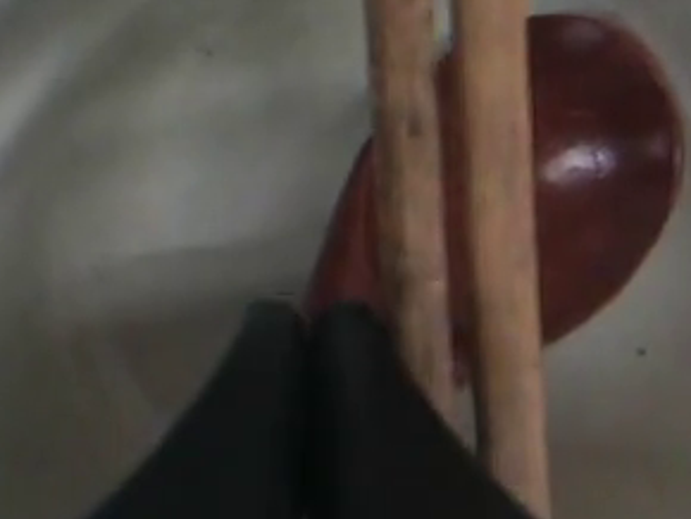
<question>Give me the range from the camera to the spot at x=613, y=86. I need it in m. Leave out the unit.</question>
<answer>0.156</answer>
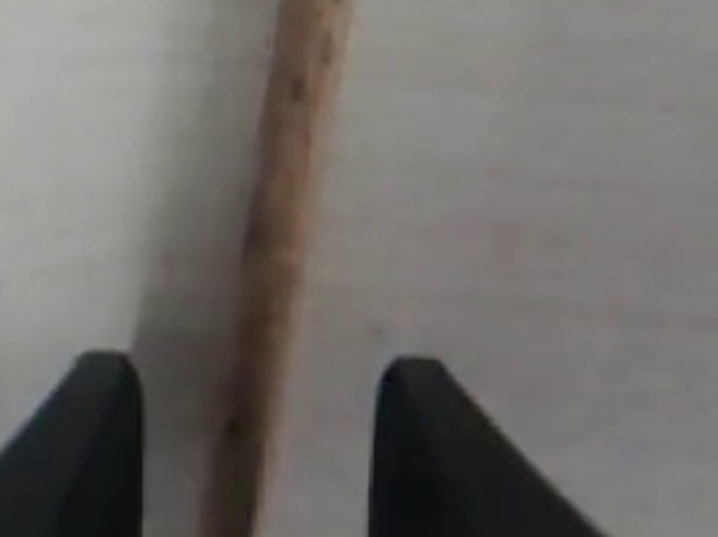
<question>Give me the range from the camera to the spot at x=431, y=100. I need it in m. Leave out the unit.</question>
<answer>0.134</answer>
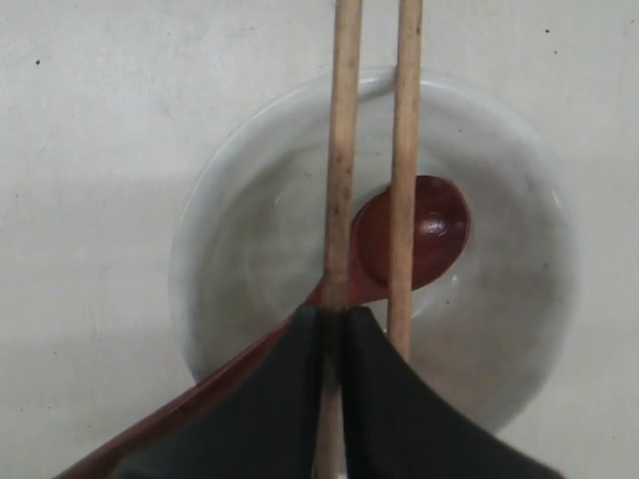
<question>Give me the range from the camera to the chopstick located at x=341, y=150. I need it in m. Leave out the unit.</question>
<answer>0.115</answer>
